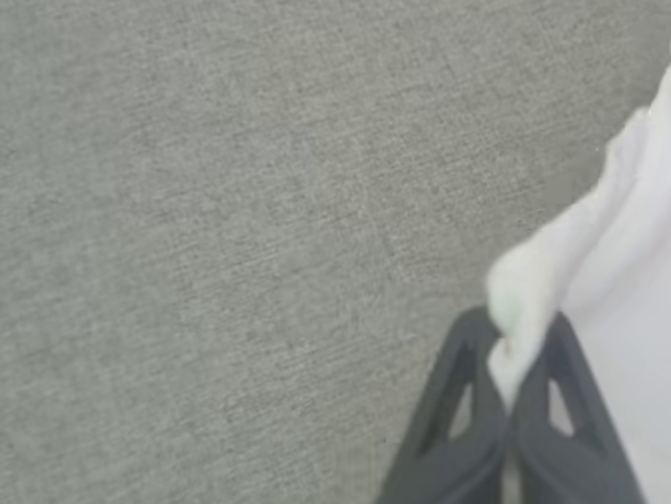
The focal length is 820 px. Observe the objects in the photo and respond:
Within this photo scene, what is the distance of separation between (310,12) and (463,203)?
8.0 cm

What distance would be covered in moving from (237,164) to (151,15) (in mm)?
62

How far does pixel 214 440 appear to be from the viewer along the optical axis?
205 millimetres

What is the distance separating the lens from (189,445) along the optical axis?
8.09 inches

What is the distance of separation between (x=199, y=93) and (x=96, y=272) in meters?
0.059

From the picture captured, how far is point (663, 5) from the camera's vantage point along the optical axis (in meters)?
0.240

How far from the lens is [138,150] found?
0.244m

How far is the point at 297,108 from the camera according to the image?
24.1 centimetres

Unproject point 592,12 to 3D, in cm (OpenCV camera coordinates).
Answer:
(7.8, -7.5, 24.2)

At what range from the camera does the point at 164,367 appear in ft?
0.704

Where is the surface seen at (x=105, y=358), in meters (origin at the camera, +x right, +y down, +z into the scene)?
(-0.055, 0.026, 0.218)

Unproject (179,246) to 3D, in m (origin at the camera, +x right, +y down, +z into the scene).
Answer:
(-0.039, -0.001, 0.229)

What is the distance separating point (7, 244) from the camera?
0.777 feet

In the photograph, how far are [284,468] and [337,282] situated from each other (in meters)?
0.048

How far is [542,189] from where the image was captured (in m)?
0.219

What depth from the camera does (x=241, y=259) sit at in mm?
224

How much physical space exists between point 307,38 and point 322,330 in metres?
0.093
